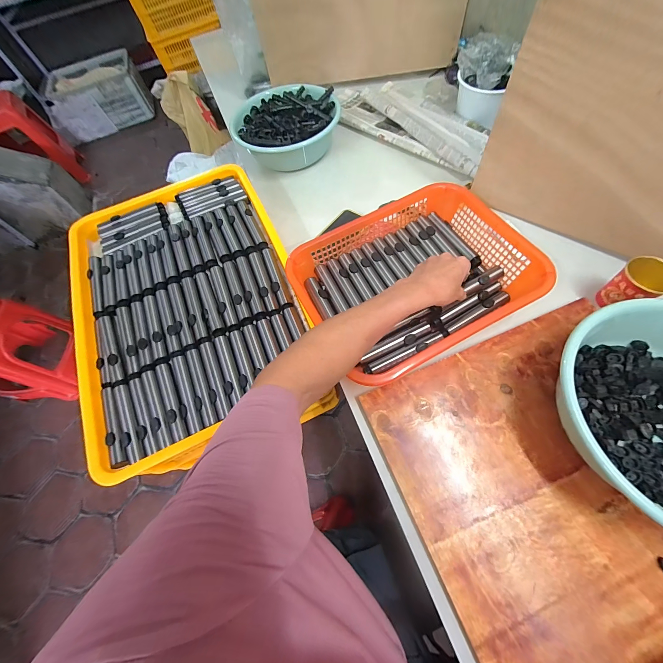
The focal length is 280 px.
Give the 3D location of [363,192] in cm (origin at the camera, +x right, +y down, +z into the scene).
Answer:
(8.7, -37.4, 75.4)

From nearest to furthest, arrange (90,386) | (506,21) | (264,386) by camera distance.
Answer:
(264,386)
(90,386)
(506,21)

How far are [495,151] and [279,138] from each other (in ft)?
1.712

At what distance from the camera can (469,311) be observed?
505 millimetres

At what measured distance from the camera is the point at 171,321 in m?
0.526

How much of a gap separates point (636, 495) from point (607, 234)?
46.7 cm

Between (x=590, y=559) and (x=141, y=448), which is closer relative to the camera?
(x=590, y=559)

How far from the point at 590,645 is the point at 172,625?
475 mm

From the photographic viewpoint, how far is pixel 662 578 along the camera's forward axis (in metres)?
0.343

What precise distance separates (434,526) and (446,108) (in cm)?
103.6

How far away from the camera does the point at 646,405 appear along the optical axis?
0.415 metres

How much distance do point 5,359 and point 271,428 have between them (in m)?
1.346

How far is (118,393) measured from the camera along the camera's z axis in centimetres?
48.9

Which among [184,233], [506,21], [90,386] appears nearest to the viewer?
[90,386]

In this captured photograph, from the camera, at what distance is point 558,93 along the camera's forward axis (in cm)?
44.5

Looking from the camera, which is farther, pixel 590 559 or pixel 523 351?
pixel 523 351

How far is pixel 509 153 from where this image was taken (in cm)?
54.2

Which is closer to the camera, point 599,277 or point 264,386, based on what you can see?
point 264,386

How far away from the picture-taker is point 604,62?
1.303ft

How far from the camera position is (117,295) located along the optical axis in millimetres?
566

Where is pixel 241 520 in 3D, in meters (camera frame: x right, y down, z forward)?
(-0.067, 0.140, 0.207)

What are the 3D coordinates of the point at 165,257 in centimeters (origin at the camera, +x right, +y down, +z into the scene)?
(-35.1, -15.7, 59.1)

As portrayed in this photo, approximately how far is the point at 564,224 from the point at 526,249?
0.188m
